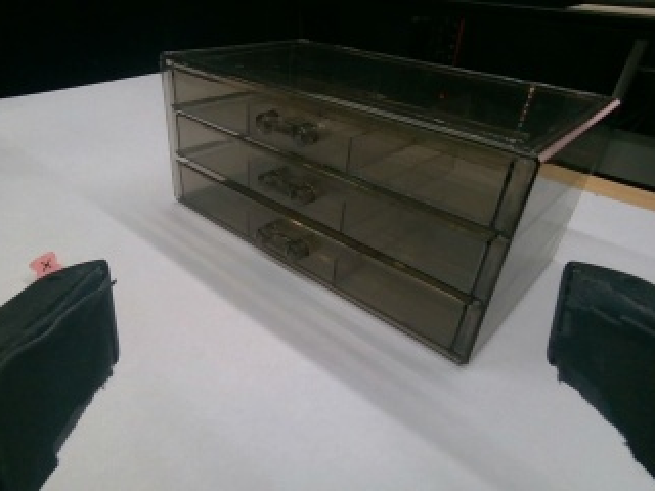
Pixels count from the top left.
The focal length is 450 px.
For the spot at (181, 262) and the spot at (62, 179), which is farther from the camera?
The spot at (62, 179).
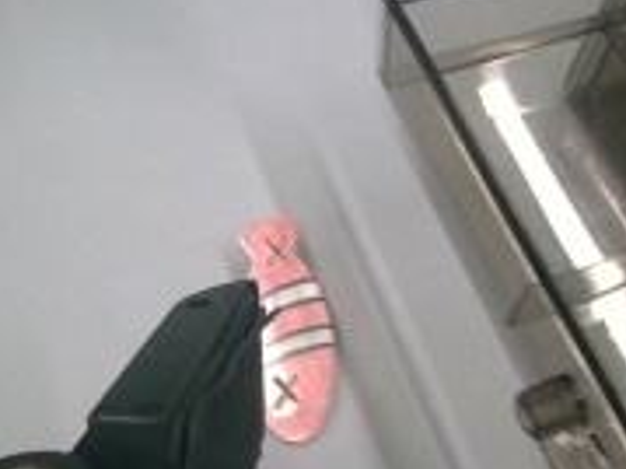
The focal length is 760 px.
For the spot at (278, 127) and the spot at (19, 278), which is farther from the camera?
The spot at (278, 127).
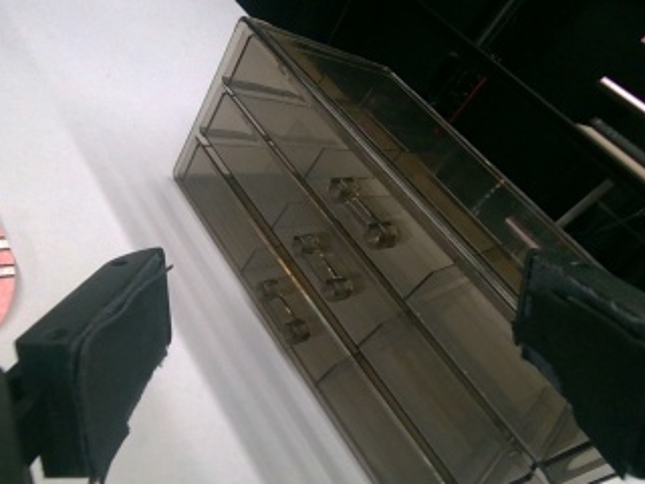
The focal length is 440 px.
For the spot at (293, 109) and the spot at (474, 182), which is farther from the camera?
The spot at (474, 182).
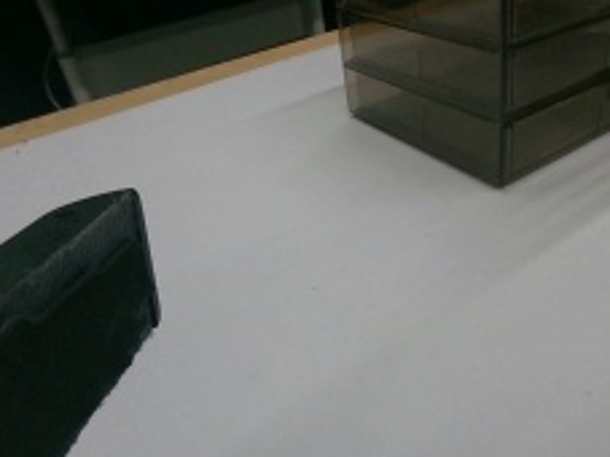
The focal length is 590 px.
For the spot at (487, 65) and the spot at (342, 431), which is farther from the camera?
The spot at (487, 65).
